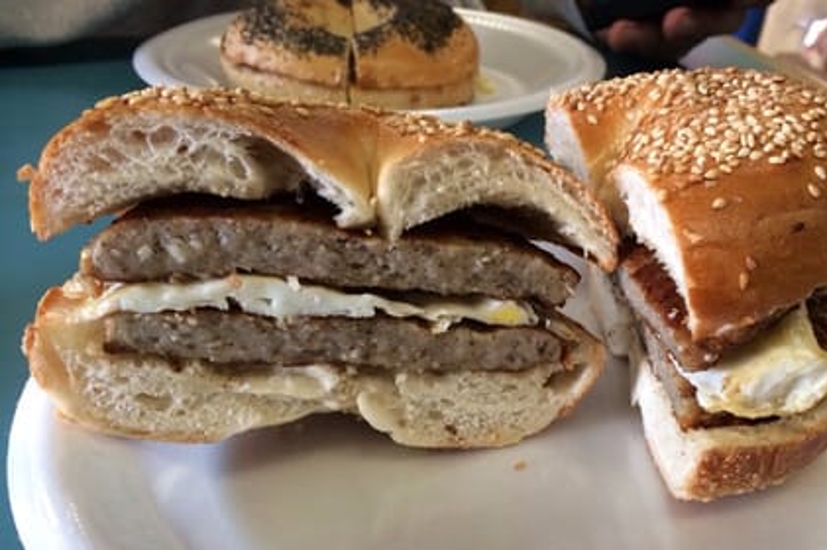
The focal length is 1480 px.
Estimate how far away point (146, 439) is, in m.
0.326
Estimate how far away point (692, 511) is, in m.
0.326
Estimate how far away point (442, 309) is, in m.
0.329
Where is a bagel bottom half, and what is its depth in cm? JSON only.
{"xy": [295, 389], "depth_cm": 33.0}
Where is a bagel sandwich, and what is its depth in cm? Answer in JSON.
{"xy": [309, 272], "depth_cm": 32.0}
